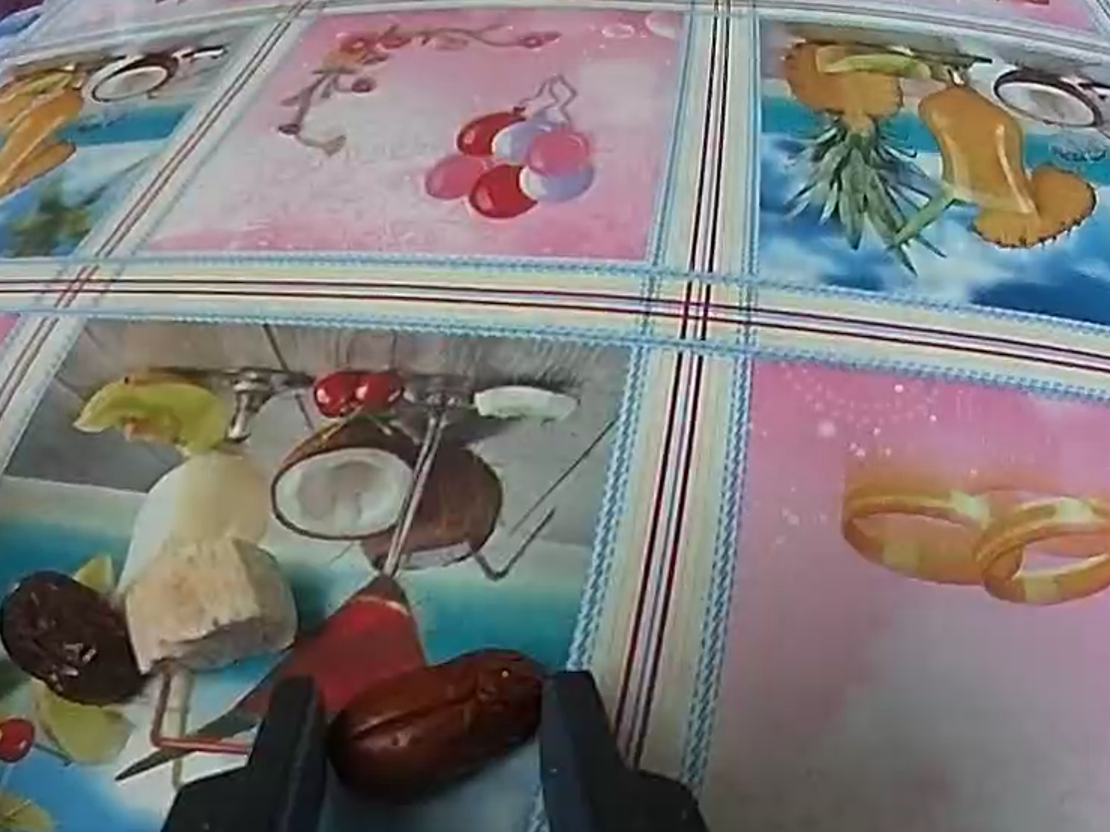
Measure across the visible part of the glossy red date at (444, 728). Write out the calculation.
True size ≈ 1.8 cm
Edge pixels: (416, 665), (467, 780)
Apparent size = √((467 - 416)² + (780 - 665)²) = 126 px
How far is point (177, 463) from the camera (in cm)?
17.2
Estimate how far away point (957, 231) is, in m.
0.172
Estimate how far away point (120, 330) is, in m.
0.200
